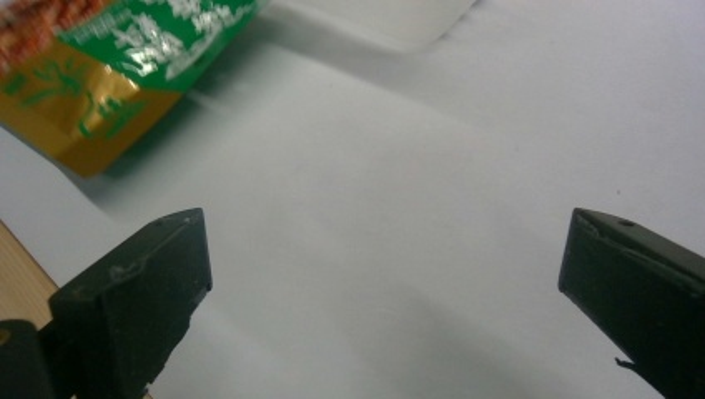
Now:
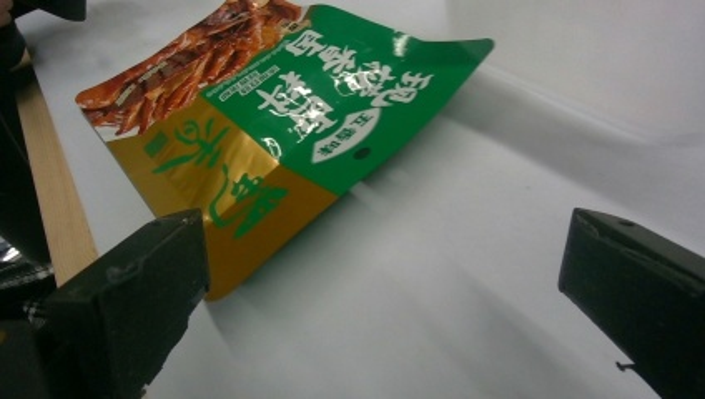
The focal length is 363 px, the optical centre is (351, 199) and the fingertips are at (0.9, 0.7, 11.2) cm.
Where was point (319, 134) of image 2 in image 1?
[171, 60]
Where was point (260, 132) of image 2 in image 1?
[119, 64]
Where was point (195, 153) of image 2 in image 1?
[58, 87]
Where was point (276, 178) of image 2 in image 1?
[137, 95]
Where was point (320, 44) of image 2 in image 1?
out of view
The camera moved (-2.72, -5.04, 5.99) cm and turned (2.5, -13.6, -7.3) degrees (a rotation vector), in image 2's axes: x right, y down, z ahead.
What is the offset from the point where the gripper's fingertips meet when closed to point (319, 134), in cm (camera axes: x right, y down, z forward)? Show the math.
Match in image 1: (171, 60)
Lens distortion: small
With the camera's turn undone = (171, 60) rotated by (-2.5, 13.6, 7.3) degrees = (286, 73)
Shift in y = 73 - 134 = -61 px
Pixels from centre = 73 - 199 = -126 px
Depth = (focal length * move down - pixels from centre * move ahead) / shift = (363 * (-5.04) - (-126) * 5.99) / (-61) = (-1829.52 - (-754.74)) / (-61) = -1074.78 / (-61) = 17.6 cm
Right of the camera = (x - centre x) * depth / focal length = (319 - 351) * 17.6 / 363 = -1.6 cm
Down from the camera = (y - centre y) * depth / focal length = (134 - 199) * 17.6 / 363 = -3.2 cm
Offset = (right, down, depth) - fingertips = (-1.6, -3.2, 17.6) - (0.9, 0.7, 11.2) = (-2.5, -3.9, 6.4) cm
Between the fingers? no
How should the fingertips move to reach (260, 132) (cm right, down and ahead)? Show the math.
Match in image 1: (119, 64)
Lens distortion: small
With the camera's turn undone = (119, 64) rotated by (-2.5, 13.6, 7.3) degrees = (243, 75)
Shift in y = 75 - 132 = -57 px
Pixels from centre = 75 - 199 = -124 px
Depth = (focal length * move down - pixels from centre * move ahead) / shift = (363 * (-5.04) - (-124) * 5.99) / (-57) = (-1829.52 - (-742.76)) / (-57) = -1086.76 / (-57) = 19.1 cm
Right of the camera = (x - centre x) * depth / focal length = (260 - 351) * 19.1 / 363 = -4.8 cm
Down from the camera = (y - centre y) * depth / focal length = (132 - 199) * 19.1 / 363 = -3.5 cm
Offset = (right, down, depth) - fingertips = (-4.8, -3.5, 19.1) - (0.9, 0.7, 11.2) = (-5.7, -4.2, 7.9) cm
Between the fingers? no
